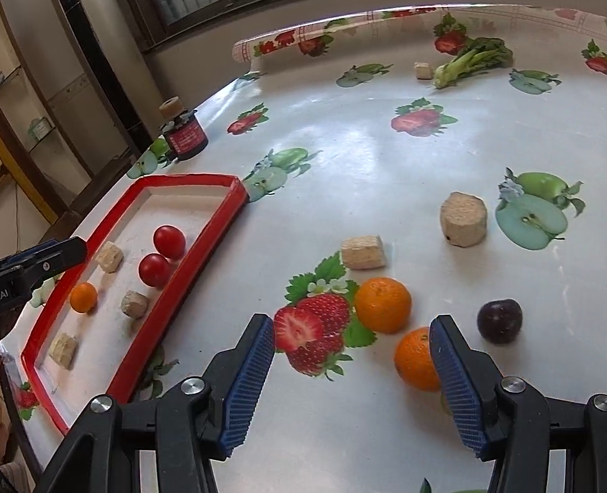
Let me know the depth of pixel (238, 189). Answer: 318 millimetres
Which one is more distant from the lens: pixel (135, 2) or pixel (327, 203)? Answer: pixel (135, 2)
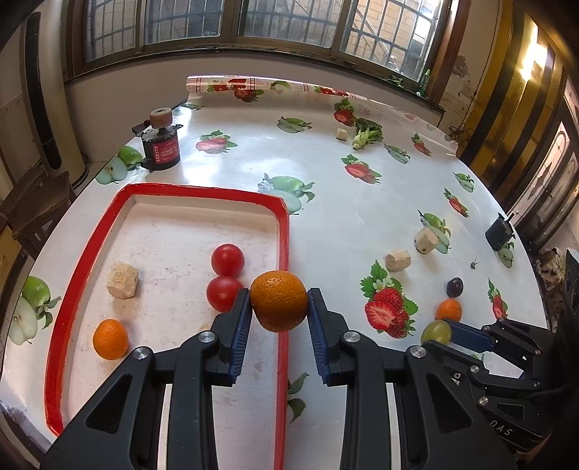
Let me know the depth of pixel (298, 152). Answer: 378 millimetres
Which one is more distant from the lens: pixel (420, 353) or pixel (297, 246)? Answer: pixel (297, 246)
